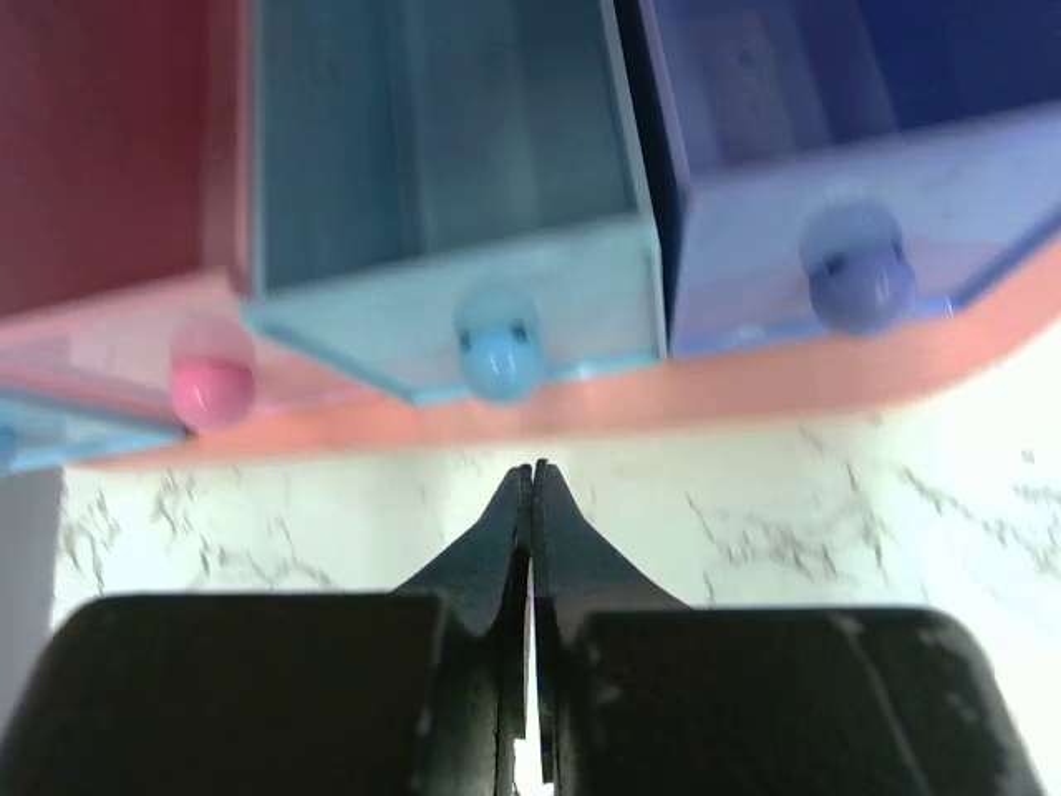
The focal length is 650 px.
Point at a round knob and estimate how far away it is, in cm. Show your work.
Pixel: (503, 357)
Edge pixels: (461, 363), (544, 363)
Size in the image = 544 − 461 = 83 px
Actual size ≈ 1.8 cm
Distance from the camera = focal length × actual size / size in the image = 650 × 1.8 / 83 = 14.1 cm
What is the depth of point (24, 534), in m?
0.243
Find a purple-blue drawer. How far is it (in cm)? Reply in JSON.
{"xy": [856, 156], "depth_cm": 9.2}
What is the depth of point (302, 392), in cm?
17.9
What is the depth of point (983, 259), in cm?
13.3
